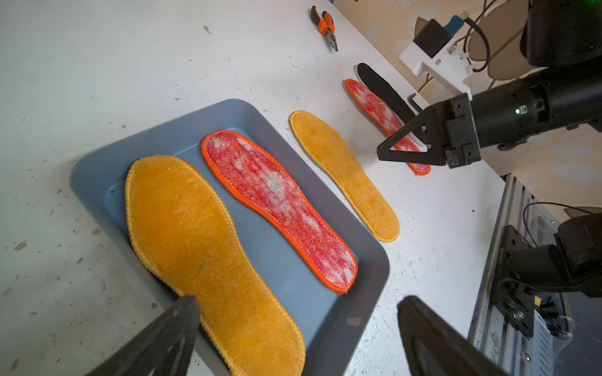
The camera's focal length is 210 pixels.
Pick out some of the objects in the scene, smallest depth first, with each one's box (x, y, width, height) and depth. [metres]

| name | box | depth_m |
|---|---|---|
| yellow shoe insole | [126, 156, 179, 220] | 0.191 |
| gray plastic tray | [70, 99, 319, 277] | 0.218 |
| red shoe insole | [201, 131, 156, 162] | 0.253 |
| yellow shoe insole | [290, 111, 110, 131] | 0.336 |
| orange pliers | [310, 6, 28, 46] | 0.496 |

